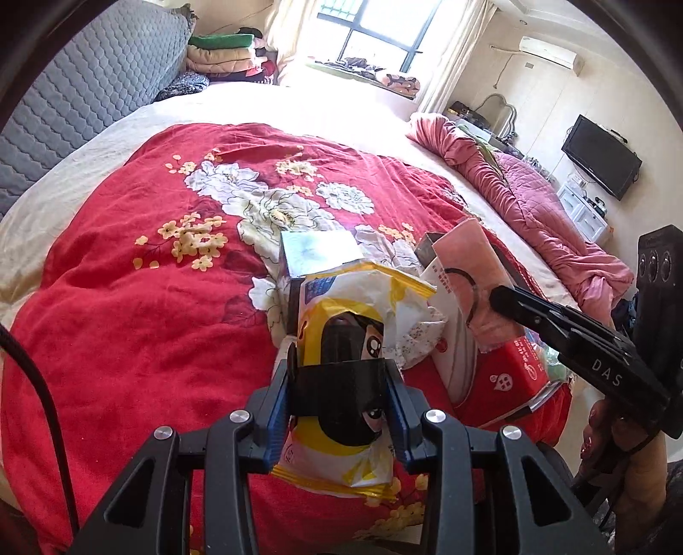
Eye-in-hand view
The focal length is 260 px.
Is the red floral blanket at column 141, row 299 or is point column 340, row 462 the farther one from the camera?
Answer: the red floral blanket at column 141, row 299
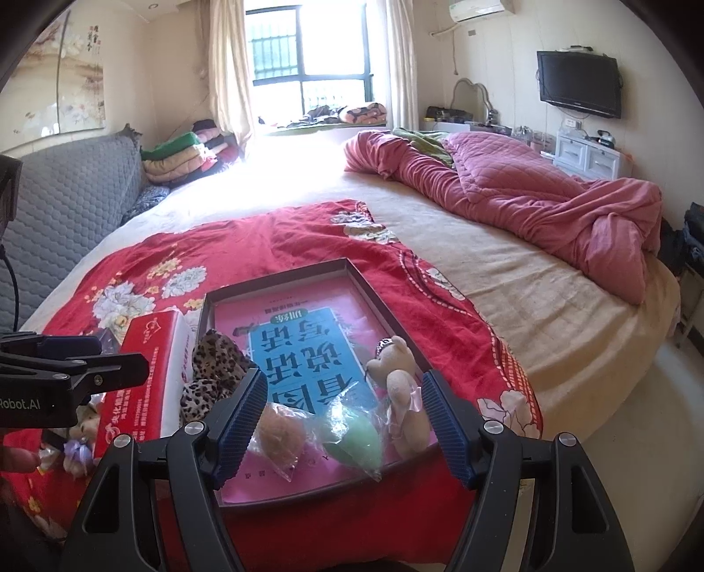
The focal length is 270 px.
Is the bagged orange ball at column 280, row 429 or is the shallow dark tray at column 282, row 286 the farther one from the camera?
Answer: the shallow dark tray
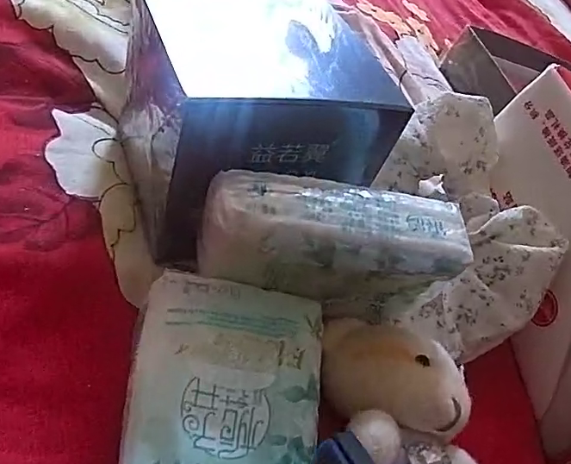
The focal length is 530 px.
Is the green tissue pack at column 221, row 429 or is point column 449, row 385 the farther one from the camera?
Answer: point column 449, row 385
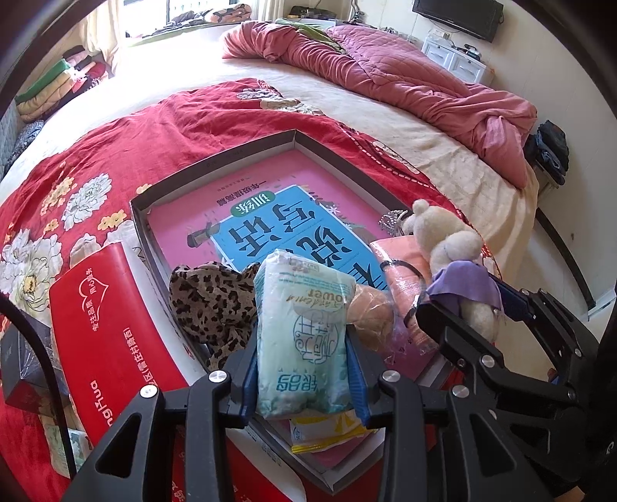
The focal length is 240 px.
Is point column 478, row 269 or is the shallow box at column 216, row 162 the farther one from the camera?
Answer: the shallow box at column 216, row 162
